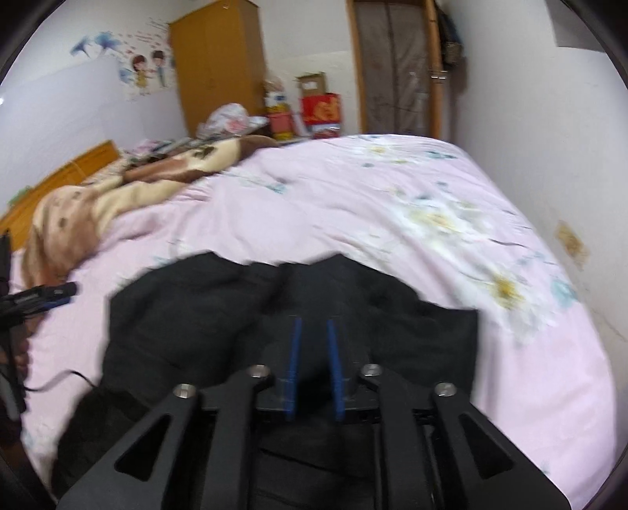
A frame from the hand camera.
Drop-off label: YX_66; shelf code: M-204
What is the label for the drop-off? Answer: It is YX_66.
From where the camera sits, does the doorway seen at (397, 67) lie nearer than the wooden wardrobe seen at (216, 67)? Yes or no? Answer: no
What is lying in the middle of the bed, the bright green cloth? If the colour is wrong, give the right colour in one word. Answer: Black
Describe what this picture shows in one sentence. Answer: A gripper with two jaws reaches towards a dark piece of cloth on a bed with a pale pink floral cover, in a room with white walls, a wooden cupboard and a door at the back.
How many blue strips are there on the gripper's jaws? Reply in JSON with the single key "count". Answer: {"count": 2}
